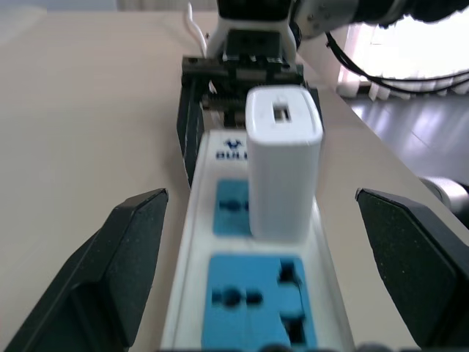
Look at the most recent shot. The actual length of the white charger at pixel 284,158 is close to 6.3cm.
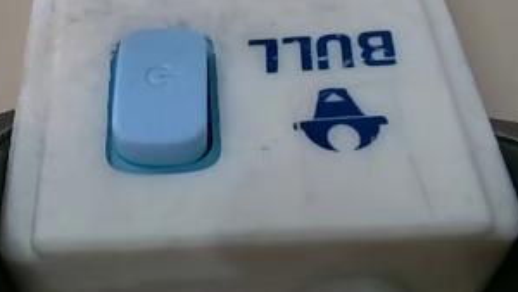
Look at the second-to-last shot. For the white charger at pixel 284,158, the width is 2.5cm.
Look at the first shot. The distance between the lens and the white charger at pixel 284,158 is 9.7cm.
